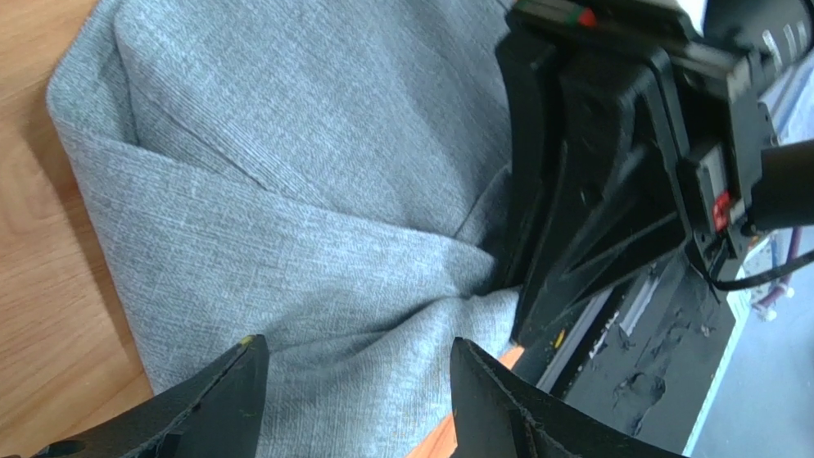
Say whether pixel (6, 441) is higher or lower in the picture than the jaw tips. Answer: lower
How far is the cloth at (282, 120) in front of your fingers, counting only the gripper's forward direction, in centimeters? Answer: 8.5 cm
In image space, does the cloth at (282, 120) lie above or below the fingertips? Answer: above
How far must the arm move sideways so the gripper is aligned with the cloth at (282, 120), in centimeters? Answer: left 2.8 cm
